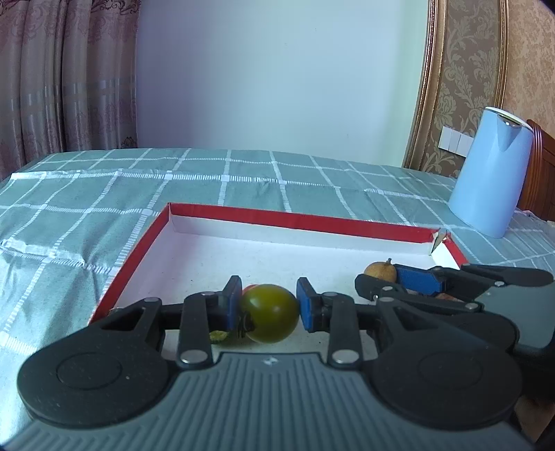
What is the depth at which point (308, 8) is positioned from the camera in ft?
2.432

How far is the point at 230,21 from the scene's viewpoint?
80.5 centimetres

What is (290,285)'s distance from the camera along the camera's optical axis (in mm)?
218

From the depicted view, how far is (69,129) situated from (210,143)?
24.10 inches

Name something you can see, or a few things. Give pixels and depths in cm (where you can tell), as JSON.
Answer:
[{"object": "green tomato", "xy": [270, 313], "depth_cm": 12.1}, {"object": "red tomato", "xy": [249, 289]}]

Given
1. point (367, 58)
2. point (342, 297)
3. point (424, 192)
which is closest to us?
point (342, 297)

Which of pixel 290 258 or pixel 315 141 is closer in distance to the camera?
pixel 290 258

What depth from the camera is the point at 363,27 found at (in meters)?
0.740

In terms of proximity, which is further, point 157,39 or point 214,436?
point 157,39

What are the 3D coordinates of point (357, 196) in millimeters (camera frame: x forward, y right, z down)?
(402, 141, -38)

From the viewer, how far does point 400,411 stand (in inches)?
1.53

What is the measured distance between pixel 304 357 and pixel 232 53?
1.089 meters

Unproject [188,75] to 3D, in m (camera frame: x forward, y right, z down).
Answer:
(0.940, -0.348, -0.616)

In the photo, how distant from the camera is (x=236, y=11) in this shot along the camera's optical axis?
779mm

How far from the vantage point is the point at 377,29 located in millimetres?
730

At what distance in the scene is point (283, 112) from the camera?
0.975m

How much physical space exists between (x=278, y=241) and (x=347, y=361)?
20.7 cm

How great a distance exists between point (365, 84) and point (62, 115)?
3.742 feet
